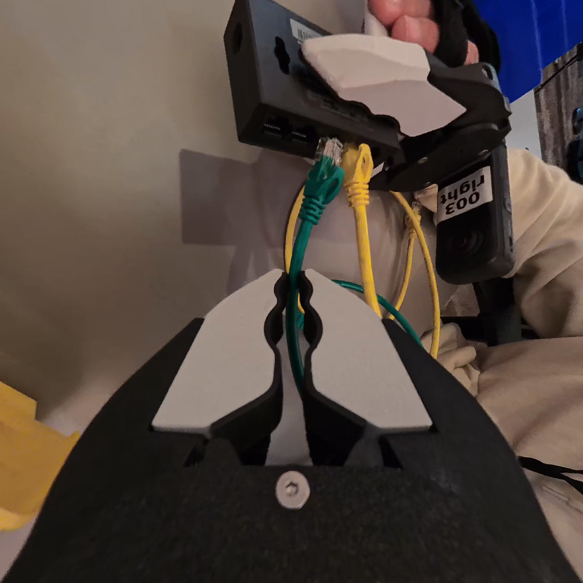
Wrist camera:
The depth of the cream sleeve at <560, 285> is 360 millimeters.
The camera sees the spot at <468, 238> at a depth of 186 millimeters.
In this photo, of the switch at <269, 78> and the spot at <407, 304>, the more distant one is the spot at <407, 304>.
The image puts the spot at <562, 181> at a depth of 331 millimeters.
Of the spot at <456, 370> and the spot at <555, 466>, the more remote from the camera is the spot at <456, 370>.
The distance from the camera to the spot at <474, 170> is 198 millimeters.
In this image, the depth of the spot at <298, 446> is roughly 256 millimeters.
